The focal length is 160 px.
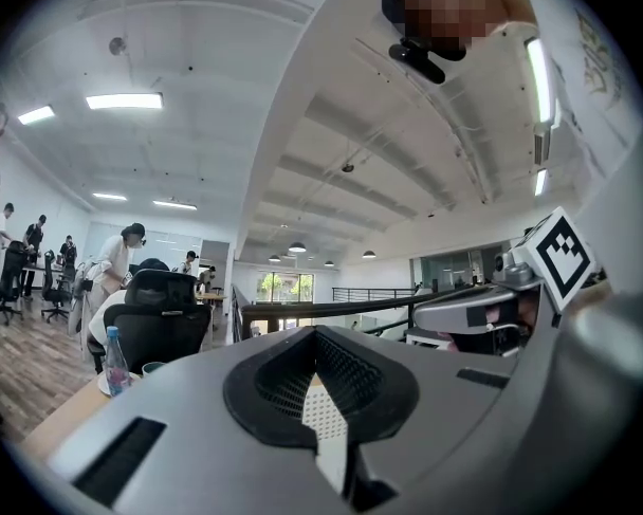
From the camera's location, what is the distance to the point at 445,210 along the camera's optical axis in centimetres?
484.6

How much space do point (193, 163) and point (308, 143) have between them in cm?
266.6

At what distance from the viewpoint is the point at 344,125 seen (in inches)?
84.07

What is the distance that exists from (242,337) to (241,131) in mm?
3140

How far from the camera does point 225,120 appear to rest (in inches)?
72.65

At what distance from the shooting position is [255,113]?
1.85 meters

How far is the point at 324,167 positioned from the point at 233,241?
3534mm

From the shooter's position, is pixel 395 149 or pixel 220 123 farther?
pixel 395 149

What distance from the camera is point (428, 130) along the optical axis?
2.02 meters

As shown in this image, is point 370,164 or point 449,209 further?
point 449,209

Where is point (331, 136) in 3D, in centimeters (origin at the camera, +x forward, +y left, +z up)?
(247.8, -20.5, 218.8)

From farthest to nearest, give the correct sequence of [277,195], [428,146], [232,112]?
[277,195] > [428,146] > [232,112]

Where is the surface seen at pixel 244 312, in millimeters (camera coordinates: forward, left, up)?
(740, 384, -282)

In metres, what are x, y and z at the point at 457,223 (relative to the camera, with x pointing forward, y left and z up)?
(4.571, -4.712, 1.114)

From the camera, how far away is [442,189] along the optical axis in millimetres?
3751

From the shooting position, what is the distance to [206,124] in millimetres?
1829

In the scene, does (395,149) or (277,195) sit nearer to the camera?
(395,149)

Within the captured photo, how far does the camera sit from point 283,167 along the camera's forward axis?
3081 mm

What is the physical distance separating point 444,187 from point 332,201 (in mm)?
3314

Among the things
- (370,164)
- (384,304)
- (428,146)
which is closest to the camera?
(384,304)

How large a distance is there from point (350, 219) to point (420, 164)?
3.11 metres

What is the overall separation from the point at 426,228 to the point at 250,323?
652.1 centimetres

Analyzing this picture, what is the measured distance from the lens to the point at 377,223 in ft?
21.04
